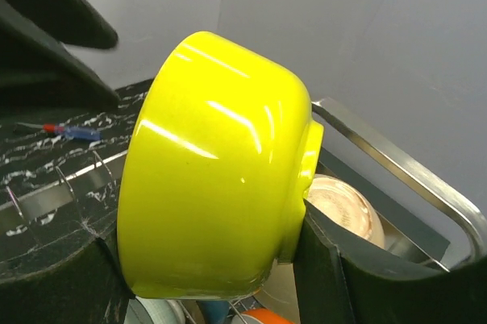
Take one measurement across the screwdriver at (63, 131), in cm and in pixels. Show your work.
Physical size ≈ 17.0 cm
Opposite edges: (23, 126), (101, 136)
Size in pixels = √((101 − 23)² + (136 − 126)²) = 79 px
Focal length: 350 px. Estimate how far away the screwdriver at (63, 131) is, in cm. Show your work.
Depth = focal length × physical size / size in pixels = 350 × 17.0 / 79 = 75.3 cm
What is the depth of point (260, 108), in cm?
10.6
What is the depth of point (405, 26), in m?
0.613
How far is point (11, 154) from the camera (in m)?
0.705
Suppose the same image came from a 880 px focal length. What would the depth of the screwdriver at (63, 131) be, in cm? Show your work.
Depth = focal length × physical size / size in pixels = 880 × 17.0 / 79 = 189.4 cm
